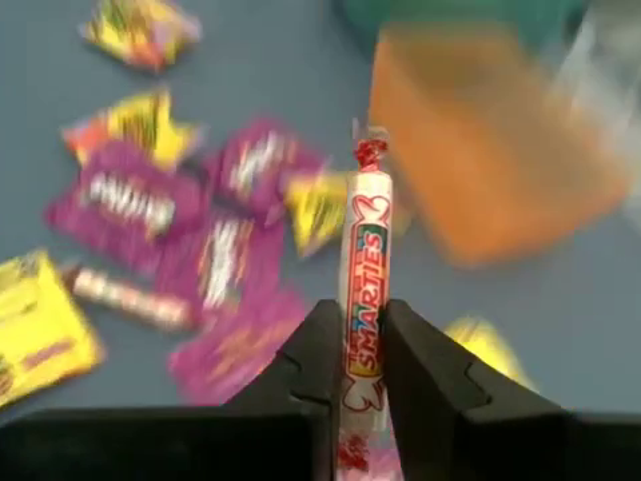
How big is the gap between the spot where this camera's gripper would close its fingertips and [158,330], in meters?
0.176

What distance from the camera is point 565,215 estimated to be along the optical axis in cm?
27.2

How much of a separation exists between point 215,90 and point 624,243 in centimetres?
37.8

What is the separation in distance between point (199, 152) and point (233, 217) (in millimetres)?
64

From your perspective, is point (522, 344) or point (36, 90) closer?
point (522, 344)

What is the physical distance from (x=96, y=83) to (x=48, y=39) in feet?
0.217

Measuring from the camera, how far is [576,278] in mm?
336

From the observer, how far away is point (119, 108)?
335mm

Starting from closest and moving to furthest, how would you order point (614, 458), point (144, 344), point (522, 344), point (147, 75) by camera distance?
point (614, 458) → point (144, 344) → point (522, 344) → point (147, 75)

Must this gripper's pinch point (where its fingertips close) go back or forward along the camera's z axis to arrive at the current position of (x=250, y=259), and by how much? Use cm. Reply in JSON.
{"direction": "forward", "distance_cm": 17.3}

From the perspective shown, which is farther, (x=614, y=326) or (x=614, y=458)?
(x=614, y=326)

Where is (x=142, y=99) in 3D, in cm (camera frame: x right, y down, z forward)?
(-14.2, -11.2, 34.8)

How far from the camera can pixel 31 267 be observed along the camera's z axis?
0.821ft

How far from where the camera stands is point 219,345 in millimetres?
248

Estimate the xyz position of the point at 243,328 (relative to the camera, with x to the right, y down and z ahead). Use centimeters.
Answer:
(-4.5, 5.1, 25.6)

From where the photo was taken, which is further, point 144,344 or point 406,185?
point 406,185

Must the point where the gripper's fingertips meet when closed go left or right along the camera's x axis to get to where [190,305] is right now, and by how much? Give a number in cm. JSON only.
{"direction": "left", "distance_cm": 9.0}

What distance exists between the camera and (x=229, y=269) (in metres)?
0.274

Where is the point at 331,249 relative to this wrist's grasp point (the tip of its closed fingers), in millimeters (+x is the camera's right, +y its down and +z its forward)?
(-5, -13, 194)

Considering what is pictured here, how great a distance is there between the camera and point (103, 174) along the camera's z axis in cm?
28.7

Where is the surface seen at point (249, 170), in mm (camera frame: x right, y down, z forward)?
(-52, -51, 318)

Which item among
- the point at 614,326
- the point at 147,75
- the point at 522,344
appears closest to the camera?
the point at 522,344

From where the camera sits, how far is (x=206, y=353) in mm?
244

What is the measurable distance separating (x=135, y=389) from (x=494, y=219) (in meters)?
0.222

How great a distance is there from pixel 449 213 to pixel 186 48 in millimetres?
279

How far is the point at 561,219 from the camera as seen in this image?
0.269 m

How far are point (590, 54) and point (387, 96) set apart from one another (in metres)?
0.225
